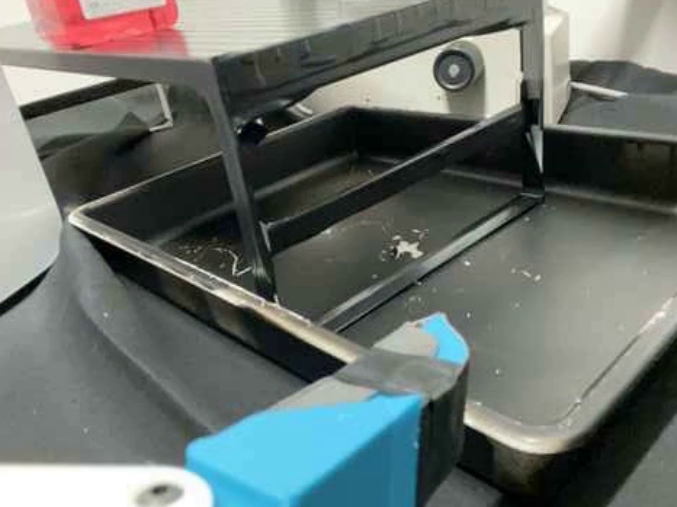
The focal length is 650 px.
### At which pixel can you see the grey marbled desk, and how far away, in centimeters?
No grey marbled desk in view, so I can't say.

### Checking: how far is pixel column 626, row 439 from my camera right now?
25.4 cm.

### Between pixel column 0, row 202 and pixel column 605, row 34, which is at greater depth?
Pixel column 605, row 34.

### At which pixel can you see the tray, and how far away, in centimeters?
column 650, row 352, 22.8 cm

